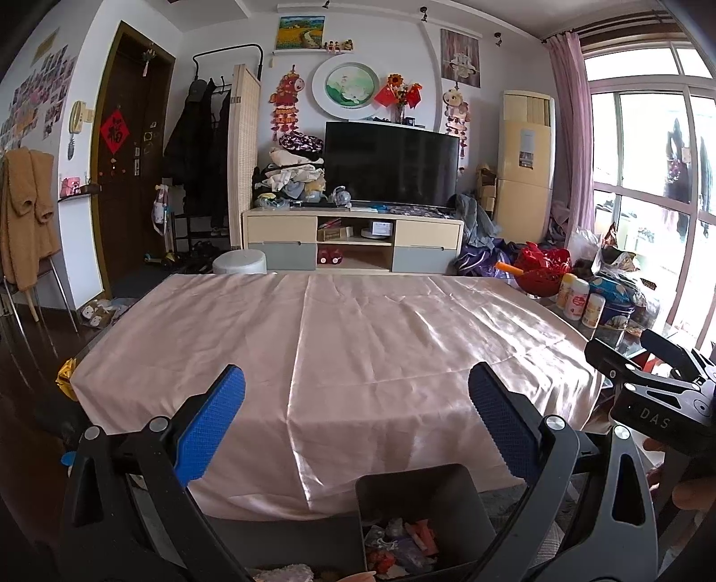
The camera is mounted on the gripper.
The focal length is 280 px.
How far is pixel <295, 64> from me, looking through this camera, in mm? 1665
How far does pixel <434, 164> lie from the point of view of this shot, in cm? 200.5
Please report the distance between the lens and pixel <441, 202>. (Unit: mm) 2107
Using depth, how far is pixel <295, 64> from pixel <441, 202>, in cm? 170.9
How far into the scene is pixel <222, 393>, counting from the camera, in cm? 9.2
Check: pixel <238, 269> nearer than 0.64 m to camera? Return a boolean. False
